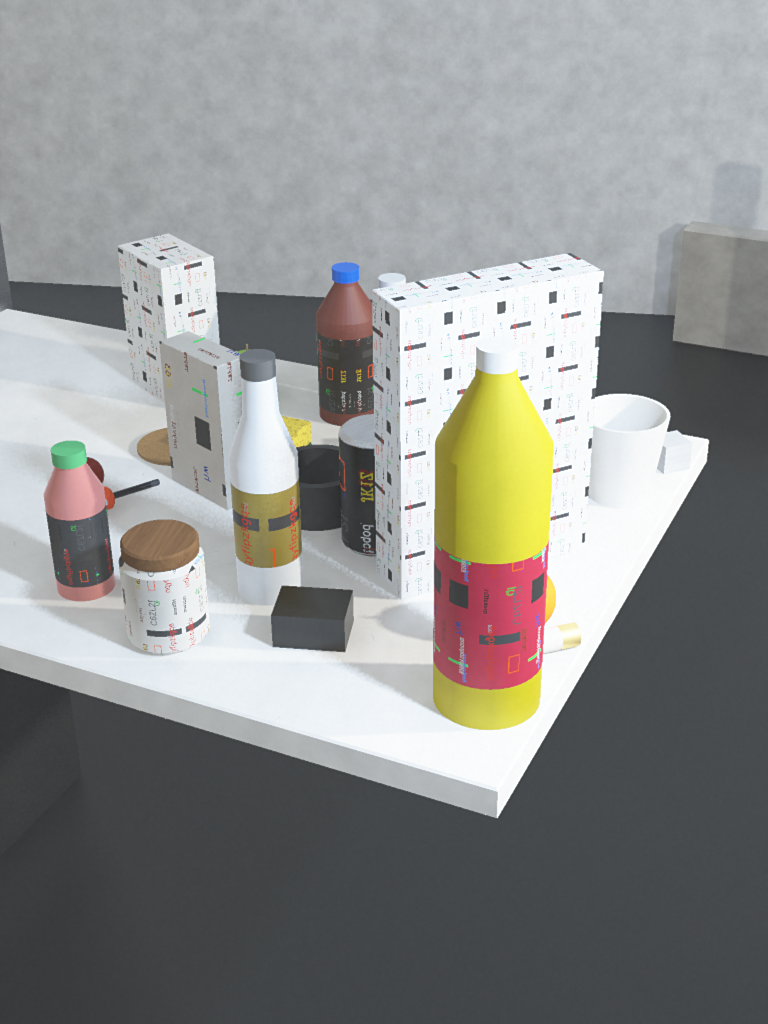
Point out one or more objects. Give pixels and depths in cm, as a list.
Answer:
- box (164,301): 159.2 cm
- block (312,618): 122.6 cm

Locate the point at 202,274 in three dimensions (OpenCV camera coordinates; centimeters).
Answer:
(-20.2, -26.4, 160.8)

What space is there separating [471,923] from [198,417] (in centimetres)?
97.0

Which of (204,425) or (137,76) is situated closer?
(204,425)

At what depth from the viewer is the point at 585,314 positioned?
4.115ft

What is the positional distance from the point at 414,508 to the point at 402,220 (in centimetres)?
284.5

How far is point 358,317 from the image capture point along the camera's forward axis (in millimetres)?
1556

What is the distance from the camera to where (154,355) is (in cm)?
165.3

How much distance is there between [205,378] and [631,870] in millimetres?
1130

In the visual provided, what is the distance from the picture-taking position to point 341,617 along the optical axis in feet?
4.024

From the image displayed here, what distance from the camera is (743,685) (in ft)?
8.298

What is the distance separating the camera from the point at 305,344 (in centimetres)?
385.4

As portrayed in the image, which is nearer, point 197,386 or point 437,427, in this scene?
point 437,427

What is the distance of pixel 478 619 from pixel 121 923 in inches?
46.33

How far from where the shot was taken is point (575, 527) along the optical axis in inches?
53.66

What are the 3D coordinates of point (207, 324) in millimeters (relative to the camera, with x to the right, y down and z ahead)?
(-200, -212, 1638)

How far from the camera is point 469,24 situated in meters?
3.708

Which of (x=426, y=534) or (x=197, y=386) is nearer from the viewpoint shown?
(x=426, y=534)
